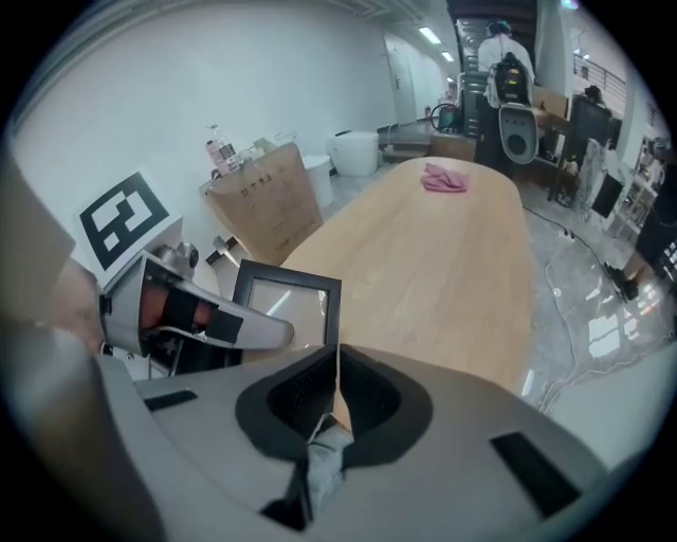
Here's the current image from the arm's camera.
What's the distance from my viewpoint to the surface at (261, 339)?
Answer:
approx. 11.0cm
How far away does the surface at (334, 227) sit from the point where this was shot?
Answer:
approx. 40.8cm
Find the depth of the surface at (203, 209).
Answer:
approx. 109.8cm
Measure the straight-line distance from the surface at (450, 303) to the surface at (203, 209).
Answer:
approx. 169.8cm
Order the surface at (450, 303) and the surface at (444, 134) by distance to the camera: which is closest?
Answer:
the surface at (450, 303)
